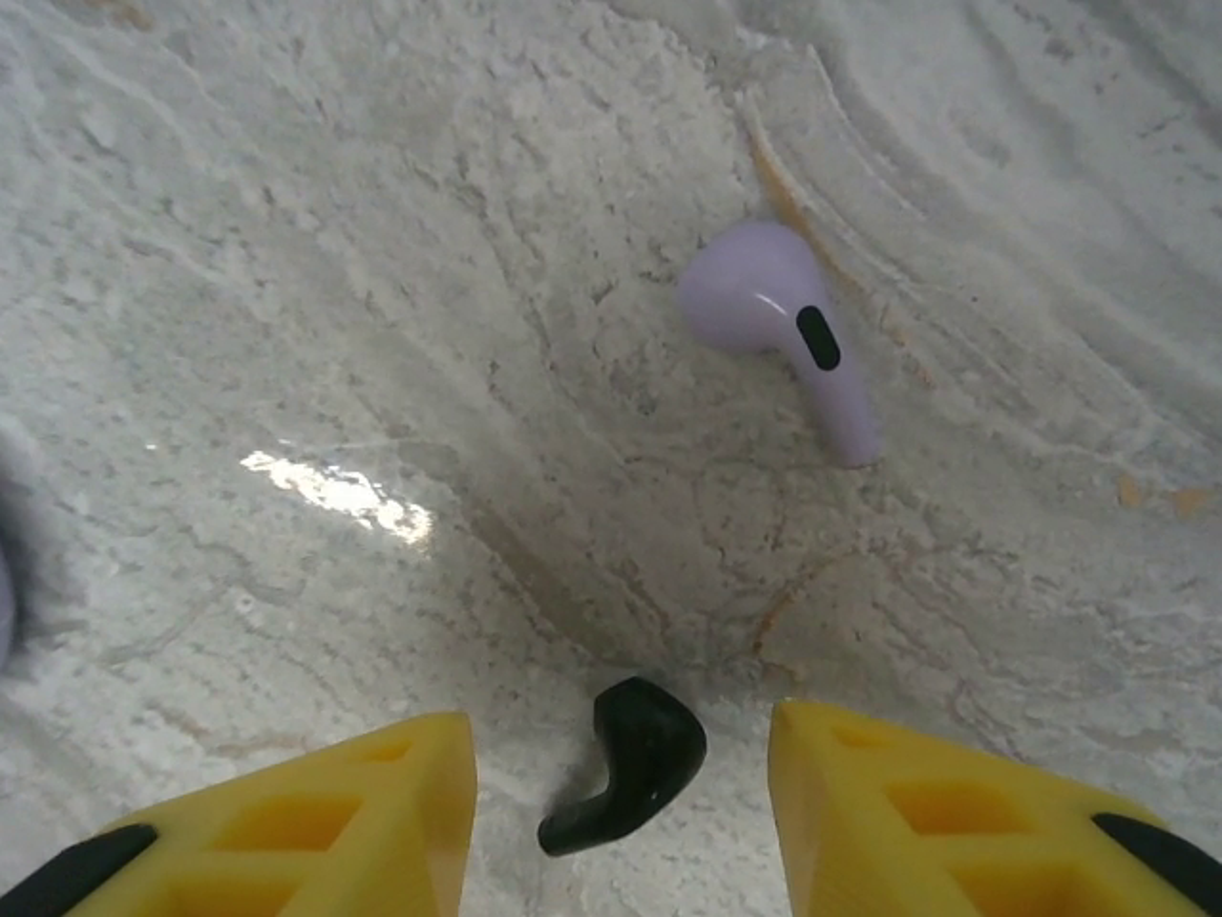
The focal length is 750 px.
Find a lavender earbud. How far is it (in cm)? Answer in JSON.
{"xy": [753, 291], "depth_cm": 8.2}
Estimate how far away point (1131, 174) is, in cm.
8.7
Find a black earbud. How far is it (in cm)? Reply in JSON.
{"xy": [652, 736], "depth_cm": 9.9}
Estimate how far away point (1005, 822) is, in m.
0.067
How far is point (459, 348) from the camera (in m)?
0.098
